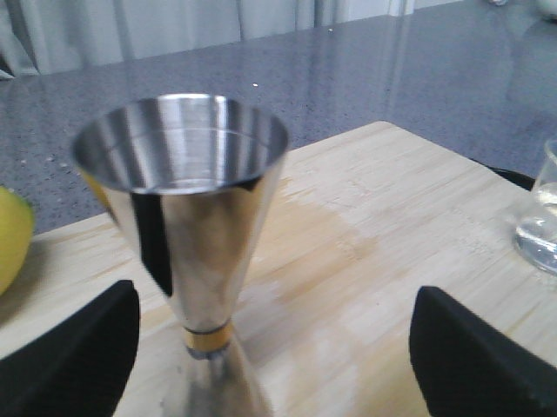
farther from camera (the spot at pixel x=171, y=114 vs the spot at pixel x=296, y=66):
The spot at pixel x=296, y=66.
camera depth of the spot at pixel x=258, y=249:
239 mm.
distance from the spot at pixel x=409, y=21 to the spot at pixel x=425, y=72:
309 mm.
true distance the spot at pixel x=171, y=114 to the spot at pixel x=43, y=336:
59 mm.
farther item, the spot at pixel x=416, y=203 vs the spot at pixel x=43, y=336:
The spot at pixel x=416, y=203.
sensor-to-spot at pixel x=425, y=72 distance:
566 mm.
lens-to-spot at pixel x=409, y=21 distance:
820 mm.
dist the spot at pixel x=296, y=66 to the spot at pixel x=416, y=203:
343 mm.
